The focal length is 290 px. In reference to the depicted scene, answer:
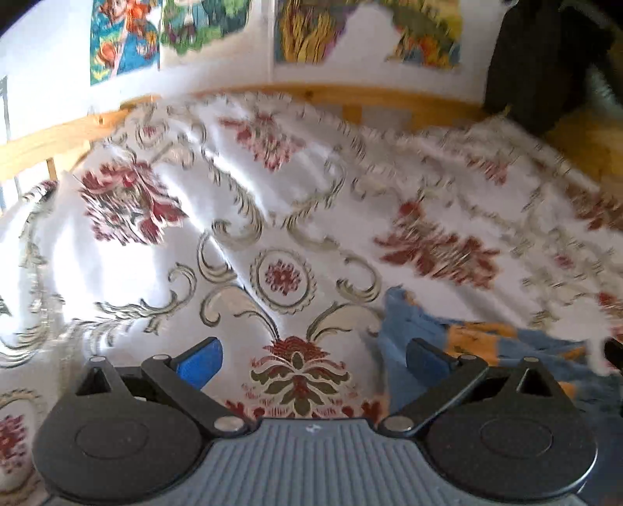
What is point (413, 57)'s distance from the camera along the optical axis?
559 mm

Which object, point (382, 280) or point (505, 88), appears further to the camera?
point (505, 88)

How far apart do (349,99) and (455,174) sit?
324 mm

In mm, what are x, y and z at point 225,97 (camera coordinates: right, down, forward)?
(-156, -306, 428)

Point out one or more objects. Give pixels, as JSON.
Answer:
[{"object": "pants", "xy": [487, 350]}]

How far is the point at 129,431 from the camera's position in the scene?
49 millimetres

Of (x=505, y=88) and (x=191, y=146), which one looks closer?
(x=191, y=146)

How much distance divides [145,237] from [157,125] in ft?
0.706

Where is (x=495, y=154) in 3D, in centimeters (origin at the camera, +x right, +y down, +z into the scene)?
(35.8, -22.8, 45.6)

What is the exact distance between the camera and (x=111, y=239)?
0.193 metres

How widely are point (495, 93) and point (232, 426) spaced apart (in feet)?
2.493

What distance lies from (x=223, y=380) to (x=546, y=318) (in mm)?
293

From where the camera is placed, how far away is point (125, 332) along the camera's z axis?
0.526 ft

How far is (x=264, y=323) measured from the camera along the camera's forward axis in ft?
0.677

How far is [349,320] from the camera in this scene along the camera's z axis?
223 millimetres

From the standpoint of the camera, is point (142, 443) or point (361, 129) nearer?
point (142, 443)

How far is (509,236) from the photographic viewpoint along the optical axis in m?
0.346

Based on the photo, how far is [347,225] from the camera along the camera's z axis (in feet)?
1.098
